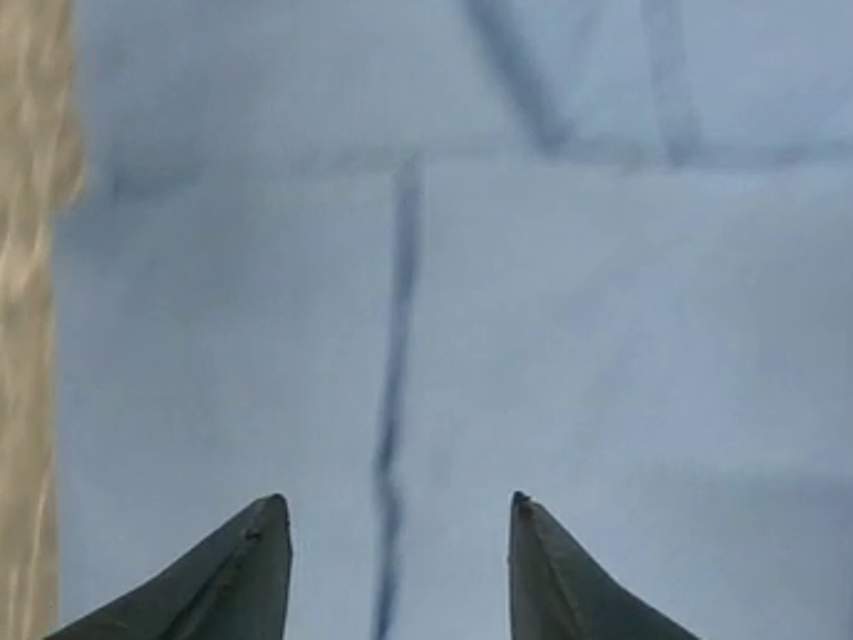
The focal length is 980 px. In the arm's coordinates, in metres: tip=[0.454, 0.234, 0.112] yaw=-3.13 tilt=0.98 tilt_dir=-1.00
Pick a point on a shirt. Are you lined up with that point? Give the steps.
Shirt: pixel (655, 360)
Spot straight below the gripper: (674, 452)
Error right in the image ≈ -0.005 m
Error up in the image ≈ 0.021 m
Image right, in the arm's axes = (cos(yaw), sin(yaw)) = (cos(-3.13), sin(-3.13)) = (-1.000, -0.012)
Image up, in the arm's axes = (-sin(yaw), cos(yaw)) = (0.012, -1.000)
Move = error right × image right + error up × image up = -0.005 × (-1.000, -0.012) + 0.021 × (0.012, -1.000) = (0.005, -0.021) m
Target = tip + move = (0.454, 0.234) + (0.005, -0.021) = (0.459, 0.213) m
Distance to move = √(0.005² + (-0.021)²) = 0.022 m
Lined up (within 0.02 m)? 0.022 ≥ 0.02, so no
